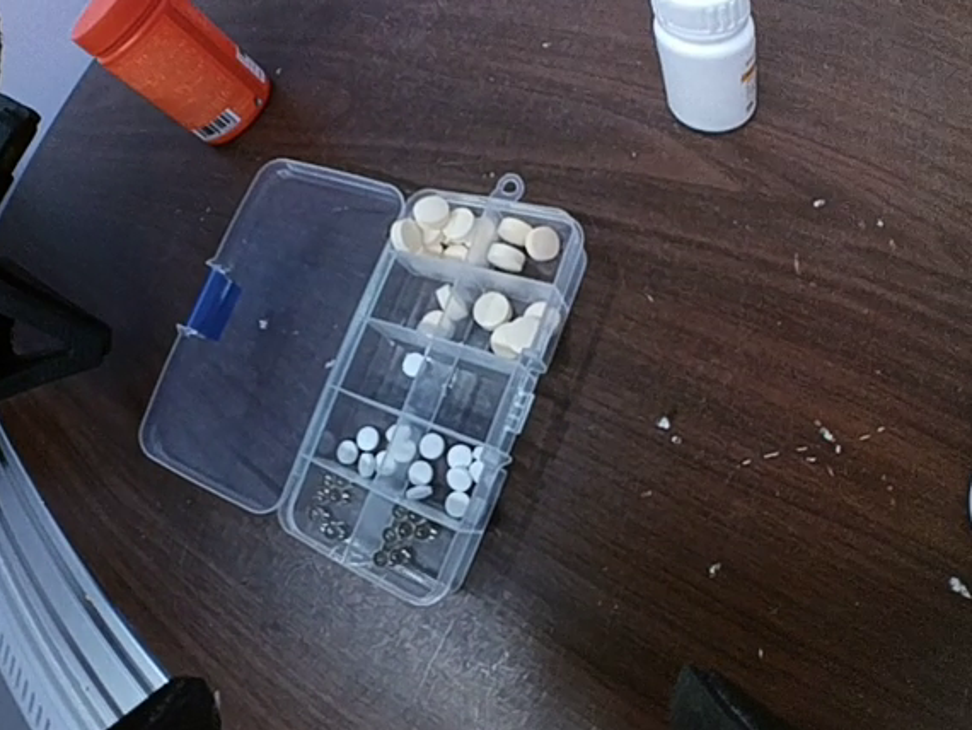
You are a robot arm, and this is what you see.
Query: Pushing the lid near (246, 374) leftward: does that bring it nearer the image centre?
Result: no
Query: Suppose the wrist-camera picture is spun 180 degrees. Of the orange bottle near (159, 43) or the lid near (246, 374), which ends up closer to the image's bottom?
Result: the orange bottle
